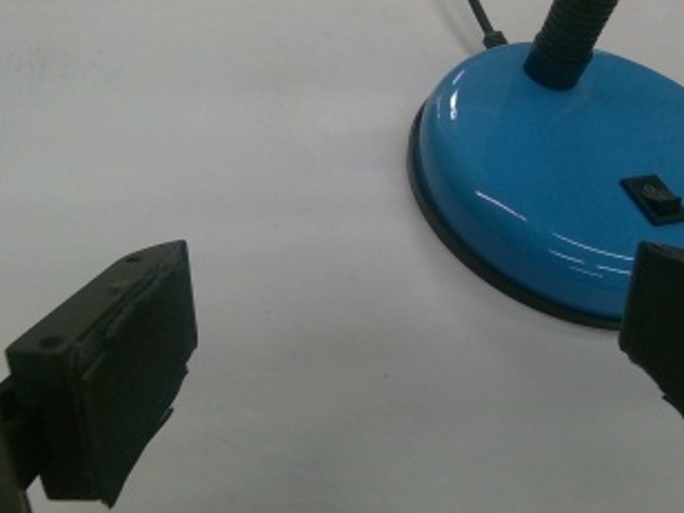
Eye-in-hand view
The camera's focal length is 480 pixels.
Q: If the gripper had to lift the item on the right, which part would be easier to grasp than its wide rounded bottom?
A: It should grasp the narrow black ribbed neck rising from the top.
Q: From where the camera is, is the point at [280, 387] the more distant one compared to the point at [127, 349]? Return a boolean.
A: True
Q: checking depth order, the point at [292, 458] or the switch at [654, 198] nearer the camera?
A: point at [292, 458]
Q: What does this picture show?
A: Two dark gripper fingers are over a pale surface, with a glossy blue lamp-like base with a black ribbed neck, a switch and a cord at the upper right.
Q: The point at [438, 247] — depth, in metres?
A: 0.178
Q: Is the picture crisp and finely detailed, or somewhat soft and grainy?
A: It is somewhat soft and grainy, though the main shapes are still clear.
